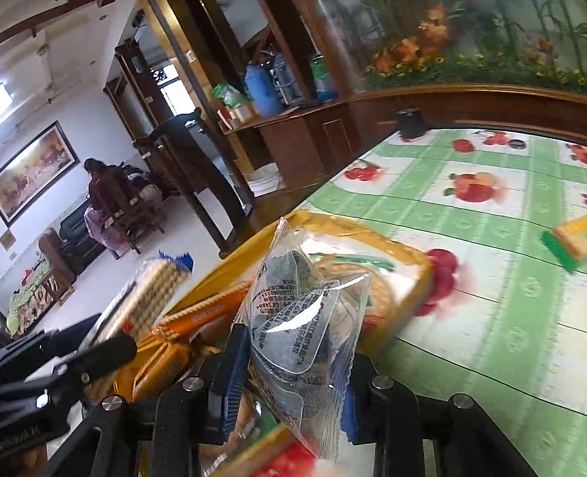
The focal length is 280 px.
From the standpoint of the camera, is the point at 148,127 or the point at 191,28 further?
the point at 148,127

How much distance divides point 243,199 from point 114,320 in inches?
44.68

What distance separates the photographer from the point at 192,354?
8.52 inches

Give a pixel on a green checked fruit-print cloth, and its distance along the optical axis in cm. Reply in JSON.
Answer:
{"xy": [503, 309], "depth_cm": 17.3}

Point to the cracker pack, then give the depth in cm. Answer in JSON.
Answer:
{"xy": [152, 291], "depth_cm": 14.9}

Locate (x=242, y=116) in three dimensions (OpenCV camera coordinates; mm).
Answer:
(-345, -855, 1772)

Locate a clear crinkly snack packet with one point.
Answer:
(300, 323)

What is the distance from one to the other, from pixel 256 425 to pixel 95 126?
511.8 centimetres

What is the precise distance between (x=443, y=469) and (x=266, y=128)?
172.9 centimetres

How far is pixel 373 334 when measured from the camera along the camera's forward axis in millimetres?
171

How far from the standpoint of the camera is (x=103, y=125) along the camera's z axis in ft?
11.767

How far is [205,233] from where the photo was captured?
2.444 meters

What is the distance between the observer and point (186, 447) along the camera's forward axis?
47 millimetres

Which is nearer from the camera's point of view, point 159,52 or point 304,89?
point 304,89

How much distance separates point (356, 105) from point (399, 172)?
1052 millimetres

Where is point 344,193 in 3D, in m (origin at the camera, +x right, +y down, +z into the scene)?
(0.079, -0.070, 0.419)

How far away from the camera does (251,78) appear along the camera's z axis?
4.800ft

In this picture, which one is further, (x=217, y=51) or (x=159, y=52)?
(x=159, y=52)

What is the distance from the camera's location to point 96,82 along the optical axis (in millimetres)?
3264

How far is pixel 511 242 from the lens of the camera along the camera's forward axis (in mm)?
218

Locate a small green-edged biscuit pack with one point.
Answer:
[584,235]
